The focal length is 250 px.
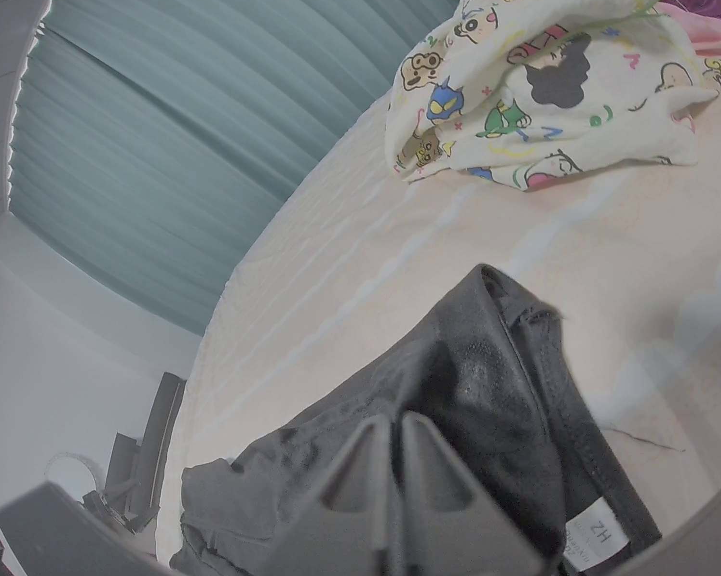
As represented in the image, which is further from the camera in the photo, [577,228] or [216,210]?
[216,210]

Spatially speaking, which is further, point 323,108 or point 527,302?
point 323,108

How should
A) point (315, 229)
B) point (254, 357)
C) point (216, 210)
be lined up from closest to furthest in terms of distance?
point (254, 357), point (315, 229), point (216, 210)

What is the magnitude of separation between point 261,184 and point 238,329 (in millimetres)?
1177

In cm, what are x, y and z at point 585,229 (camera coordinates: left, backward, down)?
(-10.6, -8.9, -2.9)

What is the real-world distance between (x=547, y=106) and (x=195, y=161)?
1.723m

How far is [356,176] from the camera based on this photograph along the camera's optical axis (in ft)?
1.399

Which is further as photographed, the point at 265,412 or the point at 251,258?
the point at 251,258

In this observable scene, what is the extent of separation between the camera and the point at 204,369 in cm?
68.6

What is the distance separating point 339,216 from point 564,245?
1.047ft

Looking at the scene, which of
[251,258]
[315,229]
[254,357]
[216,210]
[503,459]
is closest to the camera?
[503,459]

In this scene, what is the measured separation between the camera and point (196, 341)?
7.194 feet

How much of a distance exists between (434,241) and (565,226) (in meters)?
0.090

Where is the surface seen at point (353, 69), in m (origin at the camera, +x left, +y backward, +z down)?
(0.066, -1.031, -1.119)

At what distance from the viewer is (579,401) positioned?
2.53 inches

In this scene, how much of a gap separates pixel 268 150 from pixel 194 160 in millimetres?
469

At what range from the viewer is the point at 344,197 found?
15.97 inches

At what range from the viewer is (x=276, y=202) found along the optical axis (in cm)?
150.4

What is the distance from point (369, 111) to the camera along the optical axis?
0.825 m

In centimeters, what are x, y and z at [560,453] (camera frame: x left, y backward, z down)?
(-6.3, -5.6, 5.5)

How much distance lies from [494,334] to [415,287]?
0.265 feet

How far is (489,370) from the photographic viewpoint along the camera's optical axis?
0.085 m

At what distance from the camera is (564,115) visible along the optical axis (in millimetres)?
91
